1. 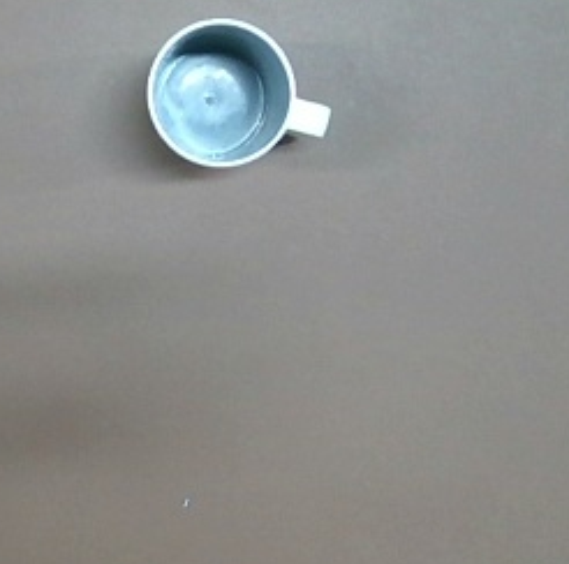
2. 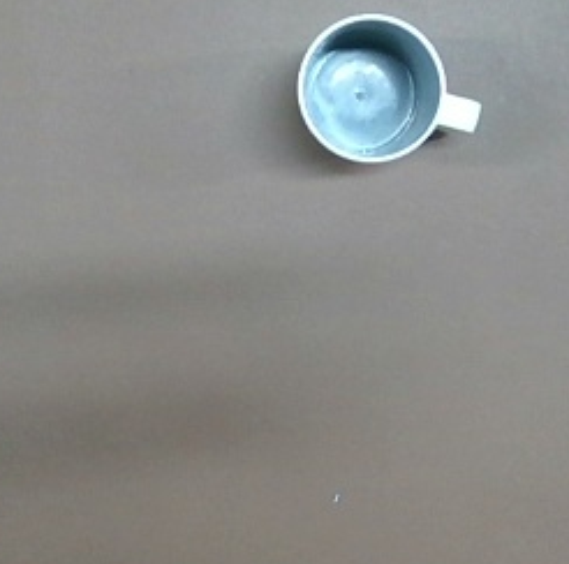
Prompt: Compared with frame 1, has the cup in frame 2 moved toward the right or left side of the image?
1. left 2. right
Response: 2

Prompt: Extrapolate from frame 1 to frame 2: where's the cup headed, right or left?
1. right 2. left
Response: 1

